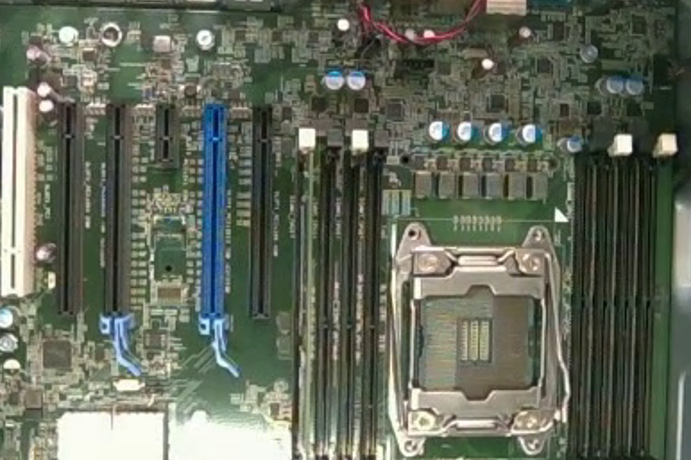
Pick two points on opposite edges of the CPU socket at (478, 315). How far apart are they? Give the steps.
True span ≈ 8.4 cm
Opposite edges: (478, 247), (478, 435)
Apparent span = 435 − 247 = 188 px
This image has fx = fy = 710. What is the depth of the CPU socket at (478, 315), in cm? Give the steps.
Depth = focal length × true span / apparent span = 710 × 8.4 / 188 = 31.7 cm
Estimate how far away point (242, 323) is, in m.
0.311
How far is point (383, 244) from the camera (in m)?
0.314
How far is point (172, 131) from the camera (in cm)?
30.1
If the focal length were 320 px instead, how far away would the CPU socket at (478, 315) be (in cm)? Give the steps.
Depth = focal length × true span / apparent span = 320 × 8.4 / 188 = 14.3 cm
